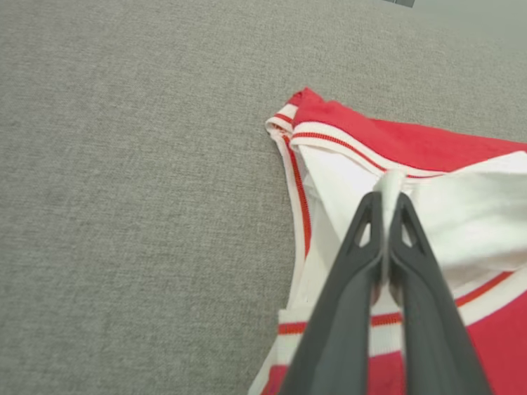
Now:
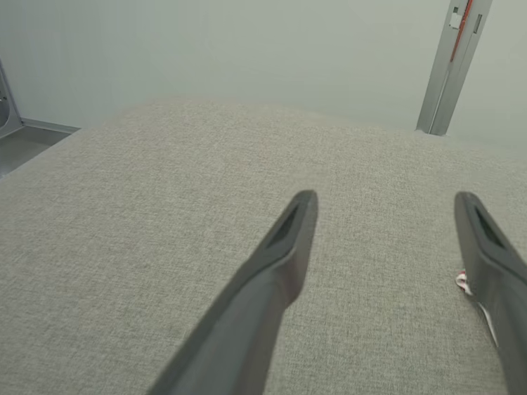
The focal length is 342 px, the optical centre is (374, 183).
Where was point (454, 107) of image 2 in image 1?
out of view
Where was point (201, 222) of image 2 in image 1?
[90, 74]
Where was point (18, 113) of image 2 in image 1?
out of view
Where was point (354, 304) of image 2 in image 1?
[291, 170]
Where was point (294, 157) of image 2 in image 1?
[218, 7]
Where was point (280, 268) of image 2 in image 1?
on the gripper
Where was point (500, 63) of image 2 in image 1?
out of view
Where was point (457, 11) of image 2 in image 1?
out of view
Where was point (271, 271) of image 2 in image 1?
on the gripper
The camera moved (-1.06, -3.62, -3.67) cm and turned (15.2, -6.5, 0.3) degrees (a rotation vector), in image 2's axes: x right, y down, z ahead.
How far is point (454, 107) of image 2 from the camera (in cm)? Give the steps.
Match in image 1: out of view, so can't triangulate
Estimated depth ≈ 76.1 cm
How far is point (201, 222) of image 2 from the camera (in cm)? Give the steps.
Match in image 1: (90, 74)
Lens distortion: too large to triangulate
Estimated depth ≈ 25.4 cm
